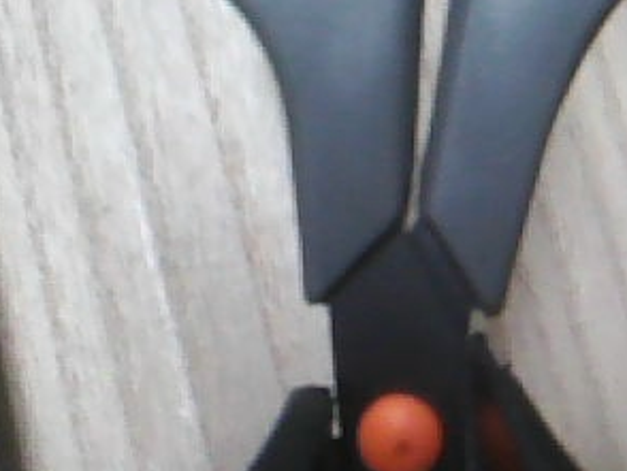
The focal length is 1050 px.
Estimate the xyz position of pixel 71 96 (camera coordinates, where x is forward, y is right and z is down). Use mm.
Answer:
(173, -39, -23)

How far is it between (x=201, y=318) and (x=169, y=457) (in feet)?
0.071

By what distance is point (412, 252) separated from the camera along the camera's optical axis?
119 mm

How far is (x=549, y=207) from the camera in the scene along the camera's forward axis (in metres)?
0.179

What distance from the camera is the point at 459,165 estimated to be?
0.115 metres

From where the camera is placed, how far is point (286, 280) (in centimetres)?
17.2

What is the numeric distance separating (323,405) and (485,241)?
27mm

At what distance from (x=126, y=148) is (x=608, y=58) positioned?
0.085m

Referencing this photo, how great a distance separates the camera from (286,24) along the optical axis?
10.9 centimetres

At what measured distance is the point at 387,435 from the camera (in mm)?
113

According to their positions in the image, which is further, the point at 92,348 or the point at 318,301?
the point at 92,348

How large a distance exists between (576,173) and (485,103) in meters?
0.073

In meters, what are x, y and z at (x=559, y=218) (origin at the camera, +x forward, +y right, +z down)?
(0.179, 0.043, -0.003)

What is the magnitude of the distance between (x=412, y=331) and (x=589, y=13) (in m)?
0.040

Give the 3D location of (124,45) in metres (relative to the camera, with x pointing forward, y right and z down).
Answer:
(0.175, -0.031, -0.031)

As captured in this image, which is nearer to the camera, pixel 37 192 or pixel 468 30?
pixel 468 30

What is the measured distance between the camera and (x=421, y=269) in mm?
120

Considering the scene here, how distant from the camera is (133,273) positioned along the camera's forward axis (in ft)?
0.556

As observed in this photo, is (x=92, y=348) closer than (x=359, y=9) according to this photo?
No

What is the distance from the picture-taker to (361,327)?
0.391 feet
